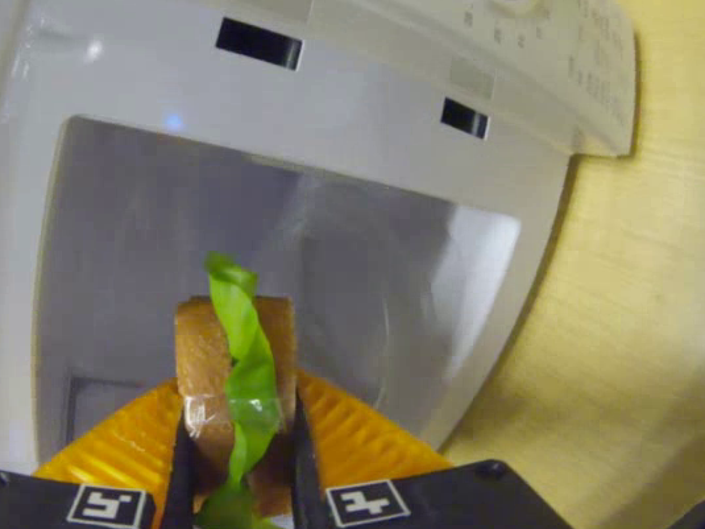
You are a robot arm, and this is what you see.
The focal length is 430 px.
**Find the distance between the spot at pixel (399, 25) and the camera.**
8.6 centimetres.

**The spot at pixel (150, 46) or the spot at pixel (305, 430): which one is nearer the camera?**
The spot at pixel (150, 46).

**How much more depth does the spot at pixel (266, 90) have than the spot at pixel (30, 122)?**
2.9 centimetres.

